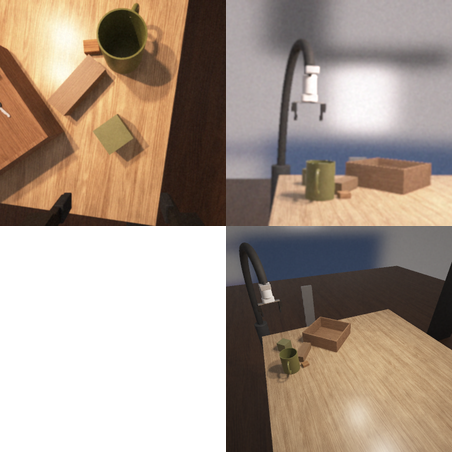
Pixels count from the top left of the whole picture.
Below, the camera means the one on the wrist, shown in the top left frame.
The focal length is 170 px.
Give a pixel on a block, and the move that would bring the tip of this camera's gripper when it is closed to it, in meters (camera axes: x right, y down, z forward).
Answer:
(77, 86), offset (-0.077, -0.143, 0.199)

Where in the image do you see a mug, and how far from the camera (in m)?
(122, 39), 0.388 m

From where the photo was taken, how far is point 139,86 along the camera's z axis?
1.278ft

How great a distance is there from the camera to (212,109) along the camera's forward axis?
1118mm

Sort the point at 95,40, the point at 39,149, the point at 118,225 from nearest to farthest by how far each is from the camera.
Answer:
the point at 95,40, the point at 39,149, the point at 118,225

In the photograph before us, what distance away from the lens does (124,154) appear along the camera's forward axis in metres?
0.394

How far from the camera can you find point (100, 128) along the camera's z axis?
338mm

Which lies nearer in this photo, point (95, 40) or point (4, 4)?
point (95, 40)

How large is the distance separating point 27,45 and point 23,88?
124 millimetres

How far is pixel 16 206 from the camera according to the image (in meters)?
1.240

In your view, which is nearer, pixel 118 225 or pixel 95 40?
pixel 95 40

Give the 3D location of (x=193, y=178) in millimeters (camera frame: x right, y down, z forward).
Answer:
(567, 461, 1133)

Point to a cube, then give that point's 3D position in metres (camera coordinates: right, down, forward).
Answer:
(113, 134), at (0.002, 0.043, 0.336)

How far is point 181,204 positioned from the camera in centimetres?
114.1

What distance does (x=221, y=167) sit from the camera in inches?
43.92

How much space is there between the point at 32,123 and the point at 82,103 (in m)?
0.126

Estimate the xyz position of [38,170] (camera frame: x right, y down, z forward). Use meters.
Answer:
(-0.177, 0.137, 0.411)

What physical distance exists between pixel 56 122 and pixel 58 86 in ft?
0.283

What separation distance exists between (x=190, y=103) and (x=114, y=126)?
3.171 feet

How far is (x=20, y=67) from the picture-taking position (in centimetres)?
40.9
